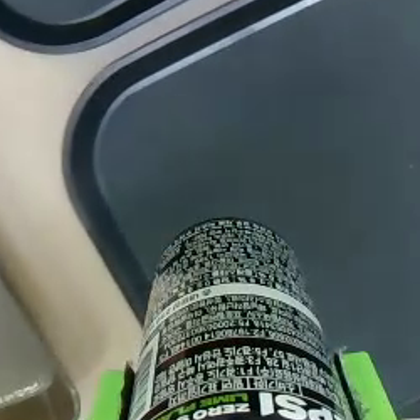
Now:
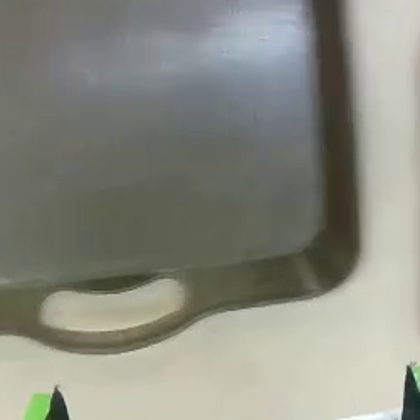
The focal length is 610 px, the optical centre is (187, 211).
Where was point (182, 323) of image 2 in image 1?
out of view
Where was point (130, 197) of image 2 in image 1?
out of view
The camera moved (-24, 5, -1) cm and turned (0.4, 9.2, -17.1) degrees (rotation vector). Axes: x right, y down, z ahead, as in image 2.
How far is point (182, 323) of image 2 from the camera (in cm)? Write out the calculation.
Same point in image 1: out of view, so can't triangulate
Estimated depth ≈ 33.7 cm
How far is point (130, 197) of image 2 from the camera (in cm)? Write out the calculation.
Same point in image 1: out of view, so can't triangulate
Estimated depth ≈ 34.2 cm
